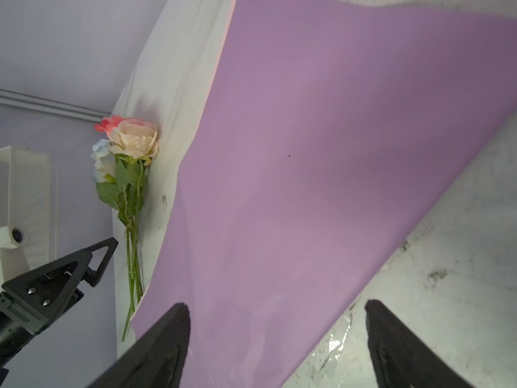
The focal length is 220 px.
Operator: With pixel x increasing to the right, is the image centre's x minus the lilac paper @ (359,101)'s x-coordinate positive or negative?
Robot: negative
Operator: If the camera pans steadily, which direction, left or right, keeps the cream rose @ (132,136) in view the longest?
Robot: left
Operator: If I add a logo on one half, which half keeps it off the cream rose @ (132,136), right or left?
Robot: right
